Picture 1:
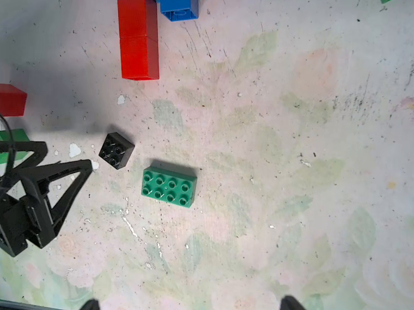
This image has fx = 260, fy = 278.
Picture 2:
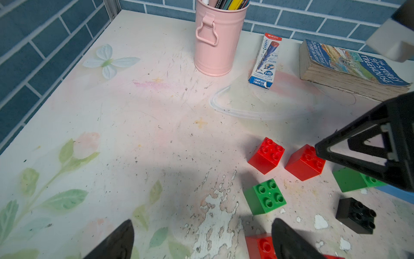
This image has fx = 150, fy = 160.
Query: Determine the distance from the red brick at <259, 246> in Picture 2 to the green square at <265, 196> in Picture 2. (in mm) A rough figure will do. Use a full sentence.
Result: The real-world distance between the red brick at <259, 246> in Picture 2 and the green square at <265, 196> in Picture 2 is approximately 51 mm.
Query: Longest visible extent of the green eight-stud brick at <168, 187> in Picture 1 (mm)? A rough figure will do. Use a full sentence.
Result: Taking its longest dimension, the green eight-stud brick at <168, 187> in Picture 1 measures about 64 mm.
